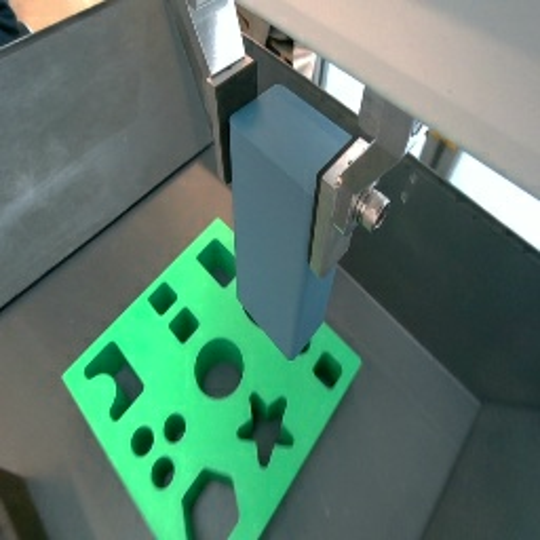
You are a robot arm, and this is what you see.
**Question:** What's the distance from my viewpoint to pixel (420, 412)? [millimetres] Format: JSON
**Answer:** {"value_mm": 385}

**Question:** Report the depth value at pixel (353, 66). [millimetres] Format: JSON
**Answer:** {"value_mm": 78}

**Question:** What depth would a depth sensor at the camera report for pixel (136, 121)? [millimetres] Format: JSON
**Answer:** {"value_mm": 511}

